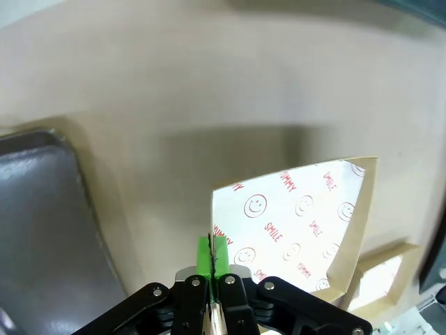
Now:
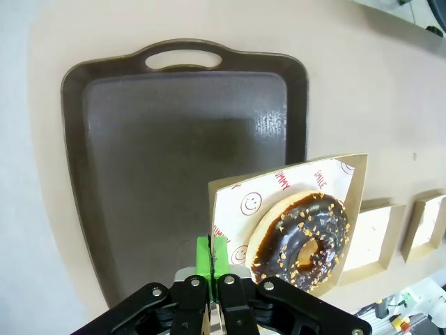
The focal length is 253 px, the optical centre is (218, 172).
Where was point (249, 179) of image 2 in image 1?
moved
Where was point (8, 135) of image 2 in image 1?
out of view
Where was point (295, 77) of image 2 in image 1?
[69, 151]
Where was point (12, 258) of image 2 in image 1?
out of view
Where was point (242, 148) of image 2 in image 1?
[48, 239]
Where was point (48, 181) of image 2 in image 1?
out of view
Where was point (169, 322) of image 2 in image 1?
on the gripper
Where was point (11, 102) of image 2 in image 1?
out of view
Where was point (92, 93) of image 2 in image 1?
out of view
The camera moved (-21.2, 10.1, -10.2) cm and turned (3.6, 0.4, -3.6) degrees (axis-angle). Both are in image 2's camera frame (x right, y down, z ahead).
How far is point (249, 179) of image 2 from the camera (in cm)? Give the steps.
Match in image 1: it moved, so can't triangulate
Estimated depth ≈ 14.9 cm
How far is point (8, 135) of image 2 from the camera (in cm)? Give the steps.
Match in image 1: out of view, so can't triangulate
Estimated depth ≈ 26.3 cm
